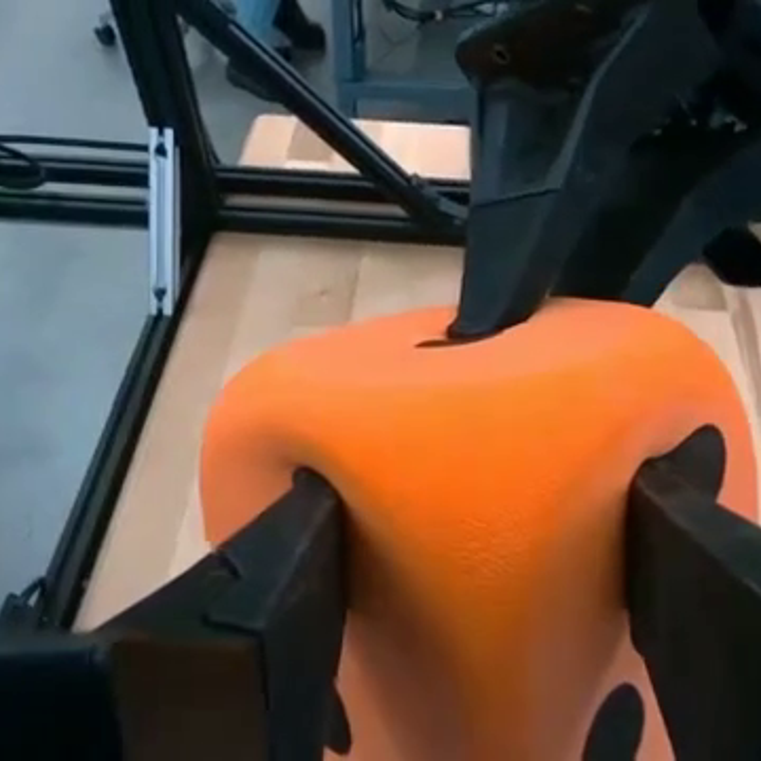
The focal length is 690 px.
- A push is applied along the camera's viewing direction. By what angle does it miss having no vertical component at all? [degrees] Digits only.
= 55
